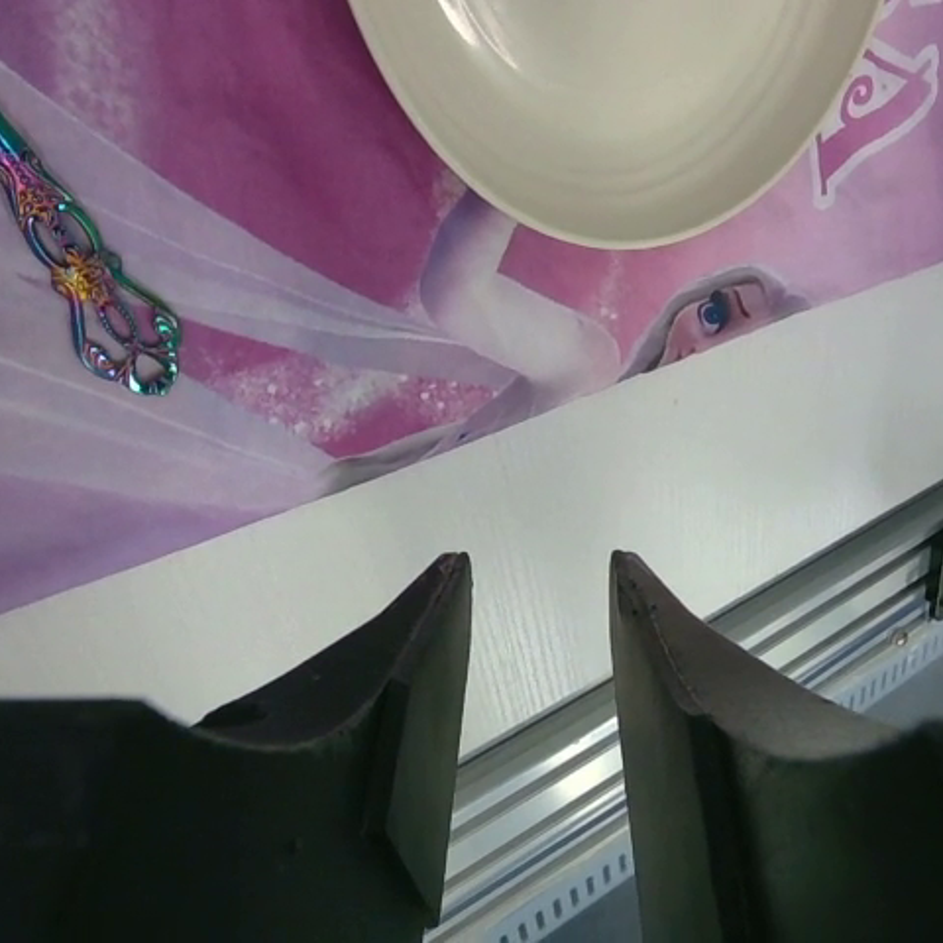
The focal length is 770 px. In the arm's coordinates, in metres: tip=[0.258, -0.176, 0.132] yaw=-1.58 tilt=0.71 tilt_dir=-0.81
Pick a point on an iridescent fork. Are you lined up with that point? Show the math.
Iridescent fork: at (87, 276)
Spot straight below the gripper: (346, 412)
Gap right in the image ≈ -0.062 m
Gap up in the image ≈ 0.048 m
Image right, in the arm's axes = (cos(yaw), sin(yaw)) = (cos(-1.58), sin(-1.58)) = (-0.009, -1.000)
Image up, in the arm's axes = (-sin(yaw), cos(yaw)) = (1.000, -0.009)
Move = gap right × image right + gap up × image up = -0.062 × (-0.009, -1.000) + 0.048 × (1.000, -0.009) = (0.049, 0.062) m
Target = tip + move = (0.258, -0.176) + (0.049, 0.062) = (0.307, -0.114) m
Distance to move = √(0.049² + 0.062²) = 0.079 m
Lined up (within 0.02 m)? 0.079 ≥ 0.02, so no
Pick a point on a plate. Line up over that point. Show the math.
Plate: at (615, 122)
Spot straight below the gripper: (346, 412)
Gap right in the image ≈ 0.097 m
Gap up in the image ≈ 0.084 m
Image right, in the arm's axes = (cos(yaw), sin(yaw)) = (cos(-1.58), sin(-1.58)) = (-0.009, -1.000)
Image up, in the arm's axes = (-sin(yaw), cos(yaw)) = (1.000, -0.009)
Move = gap right × image right + gap up × image up = 0.097 × (-0.009, -1.000) + 0.084 × (1.000, -0.009) = (0.083, -0.098) m
Target = tip + move = (0.258, -0.176) + (0.083, -0.098) = (0.341, -0.274) m
Distance to move = √(0.083² + (-0.098)²) = 0.128 m
Lined up to begin with (within 0.02 m)? 0.128 ≥ 0.02, so no
